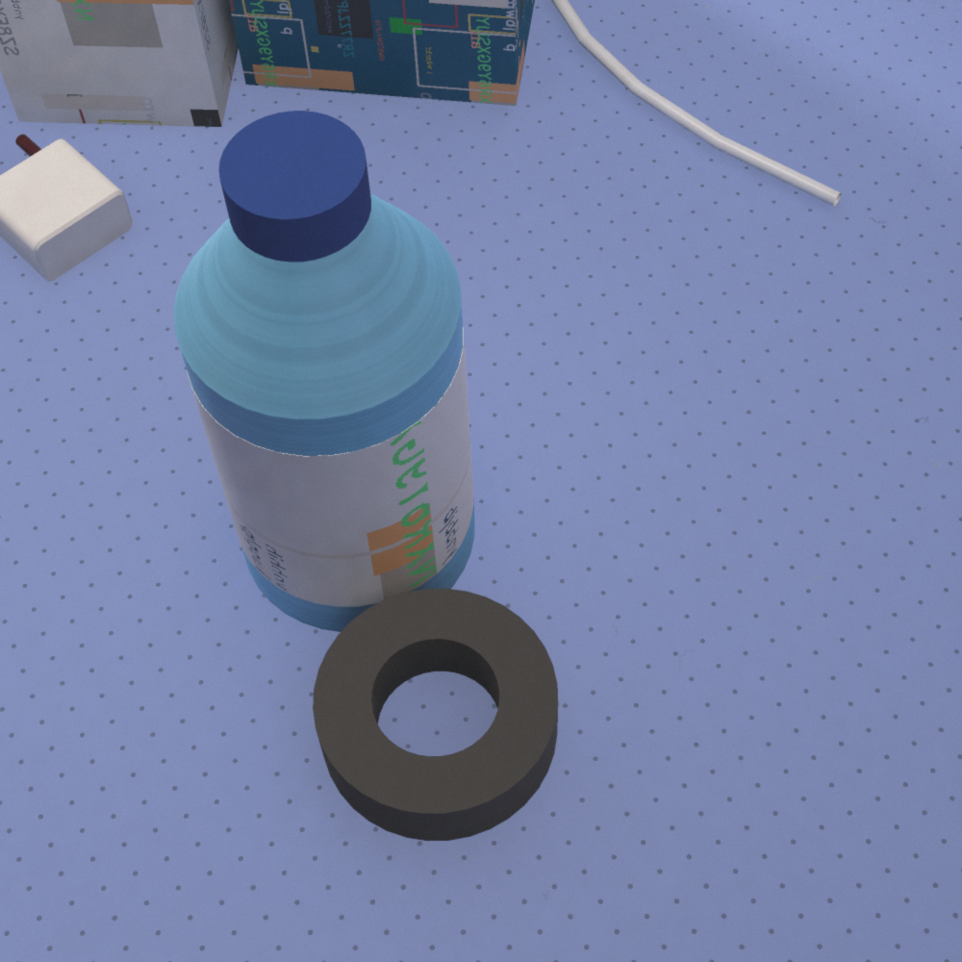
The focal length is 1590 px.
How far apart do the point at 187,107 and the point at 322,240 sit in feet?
0.733

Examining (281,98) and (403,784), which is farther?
(281,98)

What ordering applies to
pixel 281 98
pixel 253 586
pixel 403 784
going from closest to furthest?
pixel 403 784 → pixel 253 586 → pixel 281 98

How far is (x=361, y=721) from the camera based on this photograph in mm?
393

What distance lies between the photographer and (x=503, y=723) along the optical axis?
39.2 cm

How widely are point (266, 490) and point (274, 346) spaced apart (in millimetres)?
47

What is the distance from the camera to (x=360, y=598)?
0.412 m

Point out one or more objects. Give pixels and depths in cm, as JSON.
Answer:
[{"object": "bottle", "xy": [329, 376], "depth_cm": 33.9}]

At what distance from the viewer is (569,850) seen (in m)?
0.394

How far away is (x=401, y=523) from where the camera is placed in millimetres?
388

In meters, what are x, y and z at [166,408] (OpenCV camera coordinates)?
(-0.093, -0.021, 0.469)

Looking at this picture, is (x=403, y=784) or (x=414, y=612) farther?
(x=414, y=612)

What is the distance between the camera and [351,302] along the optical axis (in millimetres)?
335

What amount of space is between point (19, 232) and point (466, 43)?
153mm

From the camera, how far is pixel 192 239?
0.505 metres

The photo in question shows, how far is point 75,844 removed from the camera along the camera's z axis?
39.8 cm

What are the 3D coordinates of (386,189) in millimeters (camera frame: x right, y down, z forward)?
(-31, -94, 514)

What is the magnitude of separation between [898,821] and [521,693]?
99 millimetres
